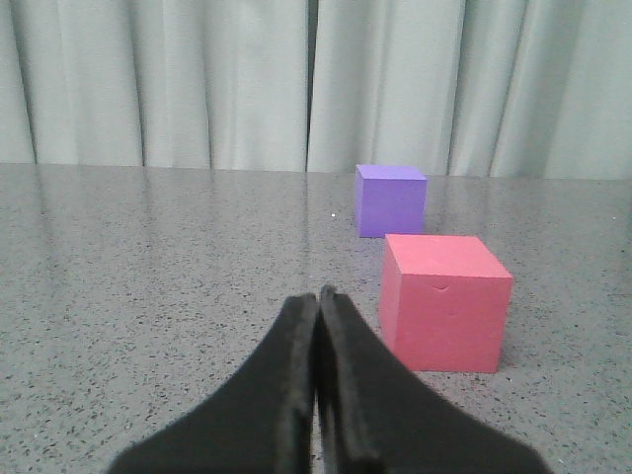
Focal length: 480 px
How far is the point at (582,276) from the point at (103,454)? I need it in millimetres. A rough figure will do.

373mm

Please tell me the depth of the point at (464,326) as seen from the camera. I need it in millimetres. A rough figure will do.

267mm

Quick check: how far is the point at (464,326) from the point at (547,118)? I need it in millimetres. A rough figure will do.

555mm

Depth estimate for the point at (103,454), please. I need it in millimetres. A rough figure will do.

214mm

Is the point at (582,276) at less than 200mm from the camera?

no

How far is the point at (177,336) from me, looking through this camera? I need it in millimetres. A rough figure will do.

303mm

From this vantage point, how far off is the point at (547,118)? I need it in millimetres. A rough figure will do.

715mm

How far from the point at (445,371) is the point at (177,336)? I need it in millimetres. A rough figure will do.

163mm

